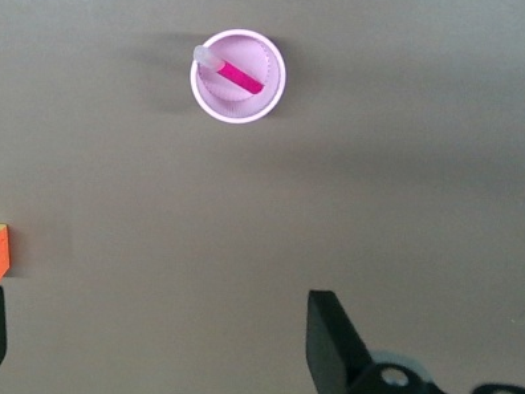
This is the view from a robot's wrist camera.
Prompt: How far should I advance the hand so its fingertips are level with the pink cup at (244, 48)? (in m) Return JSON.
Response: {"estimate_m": 0.419}

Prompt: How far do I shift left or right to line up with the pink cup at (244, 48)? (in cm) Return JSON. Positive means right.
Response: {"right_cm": 7.2}

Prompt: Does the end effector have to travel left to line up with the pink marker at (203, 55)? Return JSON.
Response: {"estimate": false}

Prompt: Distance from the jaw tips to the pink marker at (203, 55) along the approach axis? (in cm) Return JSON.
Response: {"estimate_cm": 31.9}

